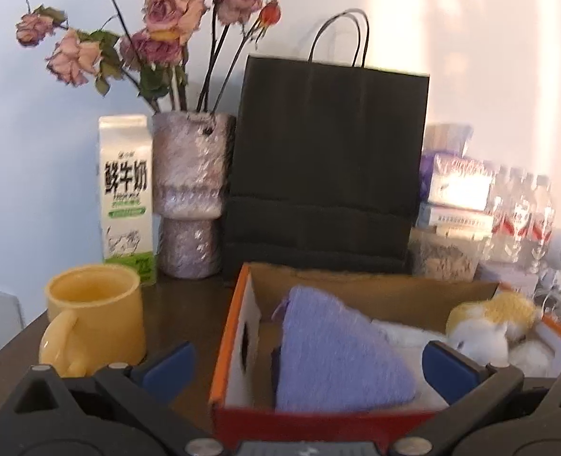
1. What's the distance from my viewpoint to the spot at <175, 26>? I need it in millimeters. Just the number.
353
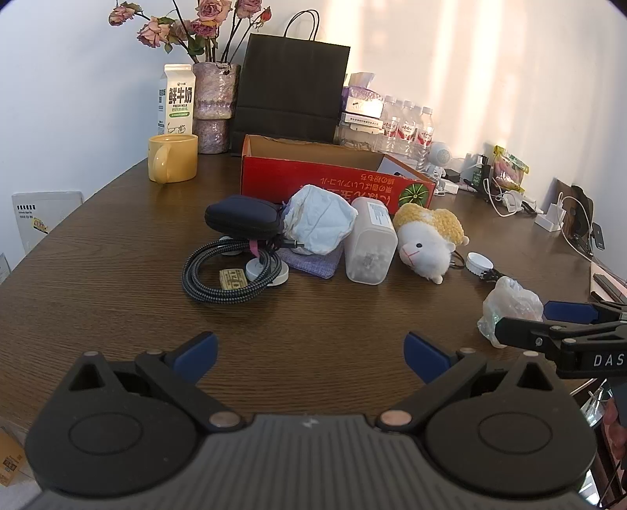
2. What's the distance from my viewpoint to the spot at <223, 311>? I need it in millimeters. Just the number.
231
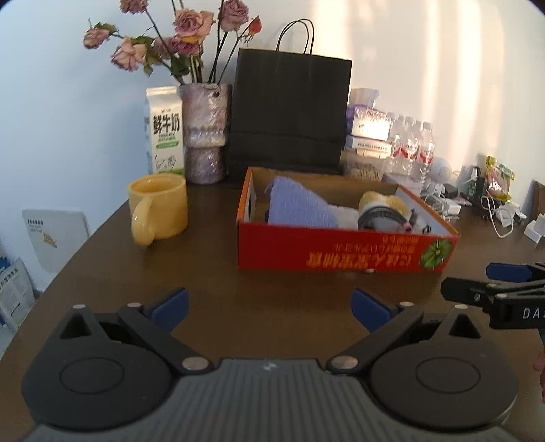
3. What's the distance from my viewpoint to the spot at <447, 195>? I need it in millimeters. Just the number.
667
